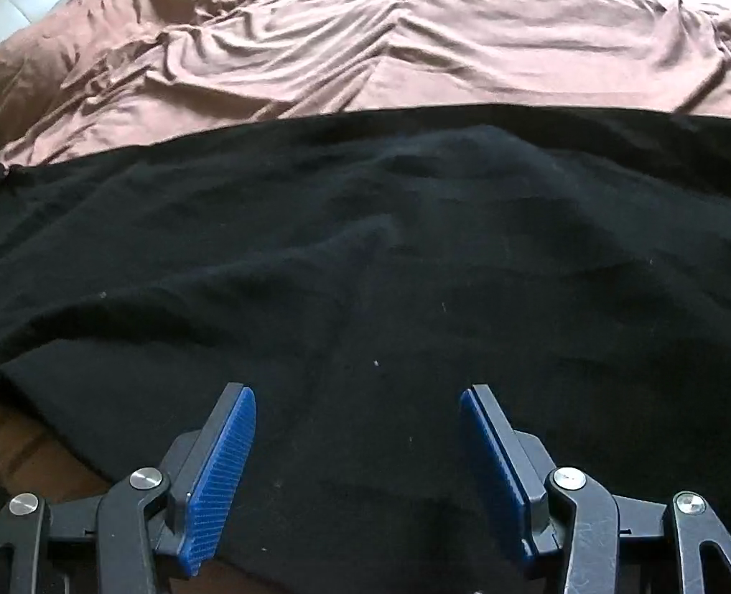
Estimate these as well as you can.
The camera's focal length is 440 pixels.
> Who is nearer to the camera, point column 368, row 450 or the brown sheet seen at column 398, row 34?
A) point column 368, row 450
B) the brown sheet seen at column 398, row 34
A
> Estimate depth: point column 230, row 188.
A) 4.8 inches
B) 11.5 inches
C) 7.4 inches
B
> Tell me the distance between the camera and point column 679, row 419.
A) 5.1 inches
B) 10.9 inches
C) 23.1 inches
D) 2.4 inches
A
> So how far away from us is point column 229, row 448 in this picture?
A) 0.8 inches
B) 0.4 inches
C) 1.8 inches
D) 3.8 inches
D
